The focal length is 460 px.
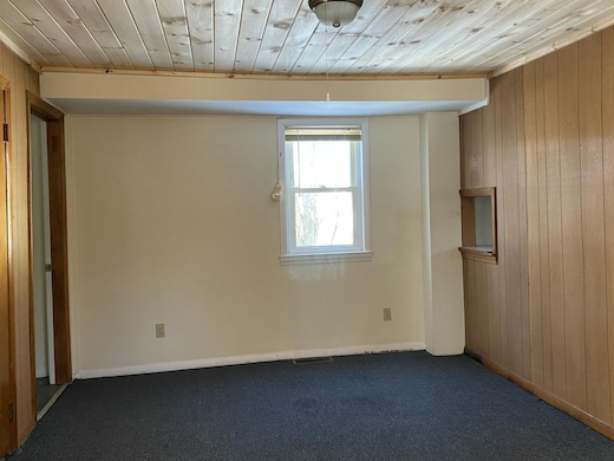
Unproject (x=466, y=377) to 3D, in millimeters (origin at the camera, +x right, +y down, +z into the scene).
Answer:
(1231, 1127, 3533)

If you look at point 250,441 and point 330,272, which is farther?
point 330,272

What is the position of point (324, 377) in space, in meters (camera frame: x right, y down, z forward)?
(0.14, 1.15, 3.62)

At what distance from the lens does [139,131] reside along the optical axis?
3.79m

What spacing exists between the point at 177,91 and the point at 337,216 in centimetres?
173

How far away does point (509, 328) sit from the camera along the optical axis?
11.3 ft

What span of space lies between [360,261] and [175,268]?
1.61 m

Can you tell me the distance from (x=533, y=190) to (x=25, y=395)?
347cm

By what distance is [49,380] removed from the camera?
12.4 ft

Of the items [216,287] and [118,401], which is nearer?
[118,401]

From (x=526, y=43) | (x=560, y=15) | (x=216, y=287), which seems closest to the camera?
(x=560, y=15)

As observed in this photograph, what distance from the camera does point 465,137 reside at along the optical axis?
3.89 metres

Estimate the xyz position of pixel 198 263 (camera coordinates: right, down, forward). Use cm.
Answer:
(-91, 27, 392)

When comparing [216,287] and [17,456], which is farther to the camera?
[216,287]

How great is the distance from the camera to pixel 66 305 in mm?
3679

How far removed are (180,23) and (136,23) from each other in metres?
0.22

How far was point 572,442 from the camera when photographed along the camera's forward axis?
255cm

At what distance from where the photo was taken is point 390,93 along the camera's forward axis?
11.5 feet

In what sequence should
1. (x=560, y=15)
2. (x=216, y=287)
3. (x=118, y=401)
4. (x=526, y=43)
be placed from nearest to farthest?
(x=560, y=15) → (x=526, y=43) → (x=118, y=401) → (x=216, y=287)

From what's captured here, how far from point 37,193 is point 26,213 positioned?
0.94m

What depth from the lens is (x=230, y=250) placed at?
396 centimetres

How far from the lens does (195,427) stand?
2894 millimetres

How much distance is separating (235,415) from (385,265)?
1.87m
